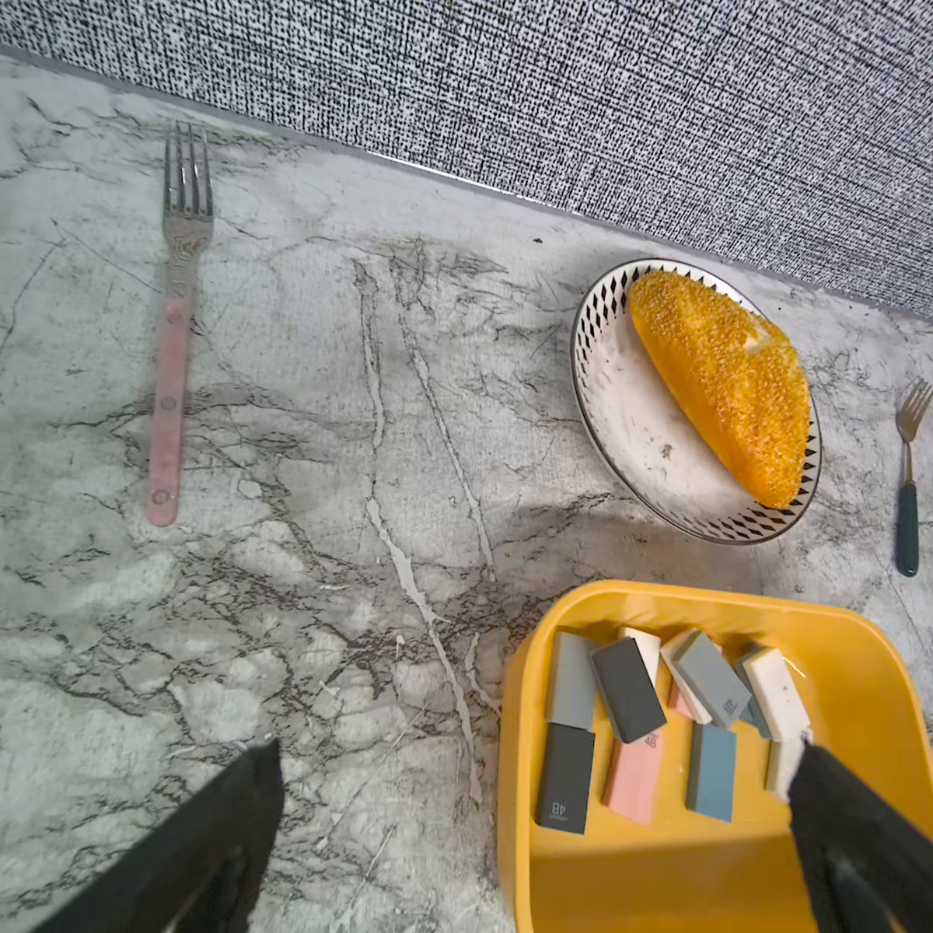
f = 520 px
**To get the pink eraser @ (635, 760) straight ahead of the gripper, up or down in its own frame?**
Down.

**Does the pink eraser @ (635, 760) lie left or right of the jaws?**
Right.

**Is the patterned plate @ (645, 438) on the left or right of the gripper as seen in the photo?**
Right.

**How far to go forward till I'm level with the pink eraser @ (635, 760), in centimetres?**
About 12.0 cm.

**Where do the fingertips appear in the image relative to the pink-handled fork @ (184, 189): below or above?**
Below.

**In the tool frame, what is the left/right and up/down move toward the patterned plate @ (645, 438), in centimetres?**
Right 8.2 cm, then down 5.1 cm.

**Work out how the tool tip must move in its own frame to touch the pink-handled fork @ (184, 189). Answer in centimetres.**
Left 19.5 cm, then up 9.0 cm, then forward 27.3 cm.

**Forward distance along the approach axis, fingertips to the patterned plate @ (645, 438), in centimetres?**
About 26.5 cm.

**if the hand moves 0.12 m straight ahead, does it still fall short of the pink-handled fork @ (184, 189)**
Yep.

